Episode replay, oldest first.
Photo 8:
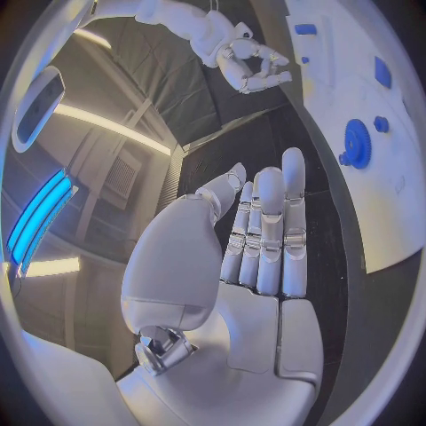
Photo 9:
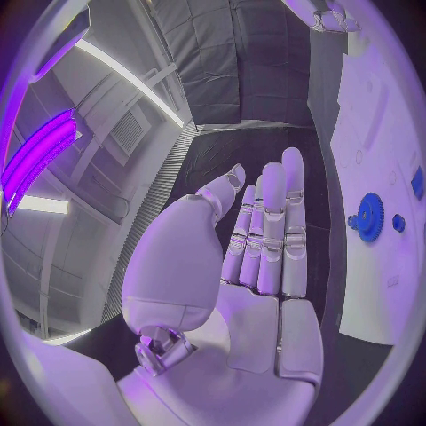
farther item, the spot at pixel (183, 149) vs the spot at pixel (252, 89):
the spot at pixel (183, 149)
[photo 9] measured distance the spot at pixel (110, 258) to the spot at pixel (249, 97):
1.94 meters
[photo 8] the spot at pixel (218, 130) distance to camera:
1.20 meters
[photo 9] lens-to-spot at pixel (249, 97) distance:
0.89 meters
